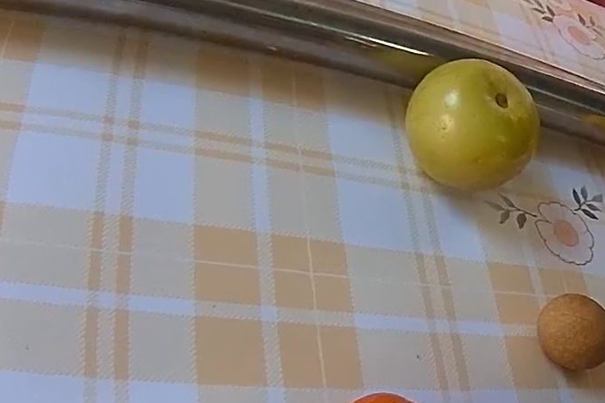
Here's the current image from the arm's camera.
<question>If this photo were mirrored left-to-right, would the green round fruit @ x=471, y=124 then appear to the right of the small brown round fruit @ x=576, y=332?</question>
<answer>Yes.</answer>
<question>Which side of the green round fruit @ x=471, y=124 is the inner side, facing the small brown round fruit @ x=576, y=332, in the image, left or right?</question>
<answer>Right.</answer>
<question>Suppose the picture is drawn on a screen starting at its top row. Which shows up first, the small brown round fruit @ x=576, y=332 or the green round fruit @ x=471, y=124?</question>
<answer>The green round fruit.</answer>
